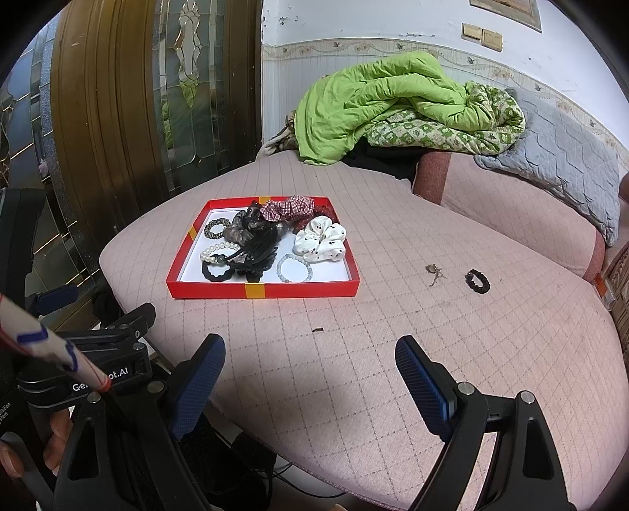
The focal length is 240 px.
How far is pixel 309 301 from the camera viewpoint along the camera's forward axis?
31.8cm

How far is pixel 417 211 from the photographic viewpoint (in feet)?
1.891

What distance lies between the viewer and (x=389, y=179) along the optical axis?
702 mm

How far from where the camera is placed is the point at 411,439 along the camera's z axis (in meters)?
0.182

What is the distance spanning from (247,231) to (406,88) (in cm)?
69.2

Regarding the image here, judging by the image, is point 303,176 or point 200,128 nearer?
point 303,176

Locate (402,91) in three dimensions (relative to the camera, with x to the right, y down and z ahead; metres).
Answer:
(0.296, -0.576, 0.578)

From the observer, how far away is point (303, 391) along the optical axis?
0.227m

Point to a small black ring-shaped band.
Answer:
[478, 281]

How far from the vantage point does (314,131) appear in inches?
27.88

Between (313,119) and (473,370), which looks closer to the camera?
(473,370)

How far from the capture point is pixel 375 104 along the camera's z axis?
655 mm

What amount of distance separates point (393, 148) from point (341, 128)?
0.609ft

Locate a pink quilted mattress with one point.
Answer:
(393, 334)

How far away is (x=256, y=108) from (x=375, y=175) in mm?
794

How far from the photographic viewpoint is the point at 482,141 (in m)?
0.513

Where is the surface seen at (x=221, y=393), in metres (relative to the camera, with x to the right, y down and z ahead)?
(-0.096, 0.132, 0.222)

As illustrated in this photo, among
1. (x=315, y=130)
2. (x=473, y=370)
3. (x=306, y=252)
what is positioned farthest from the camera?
(x=315, y=130)

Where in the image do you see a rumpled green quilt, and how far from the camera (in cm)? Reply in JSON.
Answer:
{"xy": [374, 102], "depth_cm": 65.3}

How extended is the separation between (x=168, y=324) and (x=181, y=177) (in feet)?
2.816

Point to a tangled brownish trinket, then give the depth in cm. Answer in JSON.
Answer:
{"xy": [434, 272], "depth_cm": 38.4}
